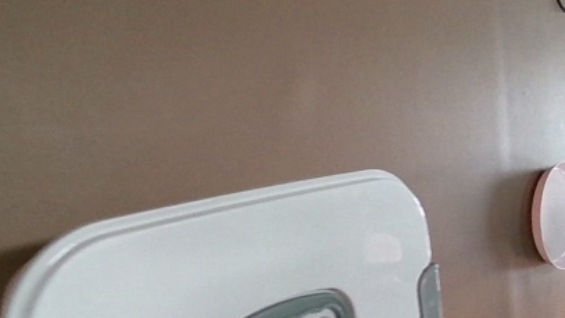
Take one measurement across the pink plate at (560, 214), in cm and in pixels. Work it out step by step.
True size ≈ 18.0 cm
Edges: (559, 163), (559, 268)
Apparent size = 268 - 163 = 105 px
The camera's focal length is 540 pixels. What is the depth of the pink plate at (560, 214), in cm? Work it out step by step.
Distance from the camera = focal length · true size / apparent size = 540 · 18.0 / 105 = 92.6 cm
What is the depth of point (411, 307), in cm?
43.6
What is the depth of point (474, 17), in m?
0.751
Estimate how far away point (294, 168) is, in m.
0.555
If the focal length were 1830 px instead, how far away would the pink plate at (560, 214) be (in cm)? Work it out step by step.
Distance from the camera = focal length · true size / apparent size = 1830 · 18.0 / 105 = 313.7 cm
